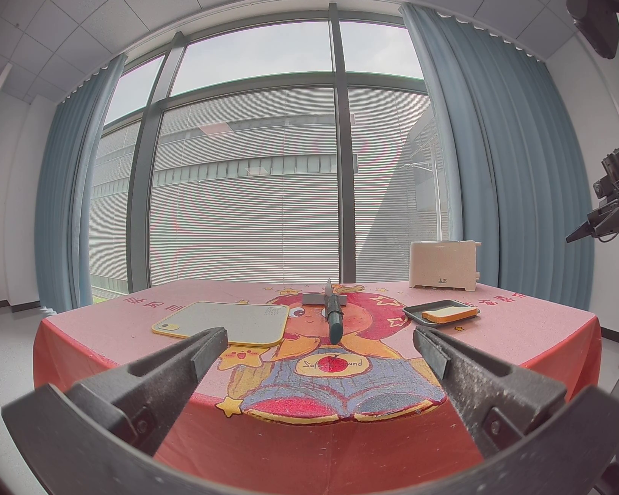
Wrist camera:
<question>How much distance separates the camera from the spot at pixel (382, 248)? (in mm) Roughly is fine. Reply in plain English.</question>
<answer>Its depth is about 1082 millimetres.</answer>
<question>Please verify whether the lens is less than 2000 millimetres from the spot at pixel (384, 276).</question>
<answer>yes</answer>
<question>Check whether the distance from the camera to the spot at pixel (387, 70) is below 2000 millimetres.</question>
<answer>yes</answer>
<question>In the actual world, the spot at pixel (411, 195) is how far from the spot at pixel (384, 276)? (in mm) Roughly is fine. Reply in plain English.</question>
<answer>It's about 504 millimetres.</answer>
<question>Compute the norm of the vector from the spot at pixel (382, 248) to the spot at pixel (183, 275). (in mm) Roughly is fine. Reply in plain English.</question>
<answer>1288 millimetres or so.</answer>
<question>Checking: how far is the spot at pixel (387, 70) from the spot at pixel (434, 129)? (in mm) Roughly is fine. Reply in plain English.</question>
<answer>It comes to 546 millimetres.</answer>
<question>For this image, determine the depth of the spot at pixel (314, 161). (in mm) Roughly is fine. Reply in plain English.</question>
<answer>1100 millimetres.</answer>
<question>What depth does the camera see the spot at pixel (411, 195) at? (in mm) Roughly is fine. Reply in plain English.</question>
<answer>Roughly 1060 millimetres from the viewpoint.</answer>
